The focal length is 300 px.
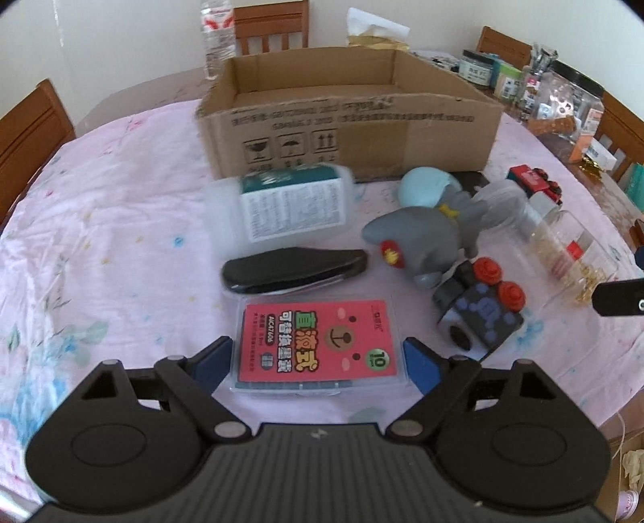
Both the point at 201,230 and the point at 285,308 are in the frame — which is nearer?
the point at 285,308

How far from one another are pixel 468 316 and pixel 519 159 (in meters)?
0.278

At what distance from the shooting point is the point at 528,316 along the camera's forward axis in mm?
163

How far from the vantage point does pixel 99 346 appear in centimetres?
14.8

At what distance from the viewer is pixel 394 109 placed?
188mm

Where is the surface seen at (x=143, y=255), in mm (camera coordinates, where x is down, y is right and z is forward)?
(-11, -127, 193)

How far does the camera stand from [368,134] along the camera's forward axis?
0.202 meters

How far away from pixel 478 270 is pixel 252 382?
135mm

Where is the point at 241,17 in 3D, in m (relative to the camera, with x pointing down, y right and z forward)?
(-1.006, -0.304, 0.844)

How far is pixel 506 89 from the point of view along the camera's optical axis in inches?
16.81

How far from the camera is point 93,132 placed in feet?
1.130

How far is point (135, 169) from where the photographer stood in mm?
262

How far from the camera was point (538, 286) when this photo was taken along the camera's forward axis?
0.582 ft

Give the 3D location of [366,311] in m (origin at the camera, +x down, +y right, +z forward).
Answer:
(0.021, 0.025, 0.151)

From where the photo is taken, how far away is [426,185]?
0.209 meters

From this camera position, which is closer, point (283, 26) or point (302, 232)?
point (302, 232)

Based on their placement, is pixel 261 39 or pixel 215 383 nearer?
pixel 215 383

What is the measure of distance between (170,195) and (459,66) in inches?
24.32

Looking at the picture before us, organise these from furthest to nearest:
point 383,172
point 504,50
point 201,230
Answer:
point 504,50, point 383,172, point 201,230

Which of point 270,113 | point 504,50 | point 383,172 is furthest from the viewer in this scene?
point 504,50

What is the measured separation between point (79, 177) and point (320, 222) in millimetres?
321

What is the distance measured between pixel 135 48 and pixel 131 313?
1355mm

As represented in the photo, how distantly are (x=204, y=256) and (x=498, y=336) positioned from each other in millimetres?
185
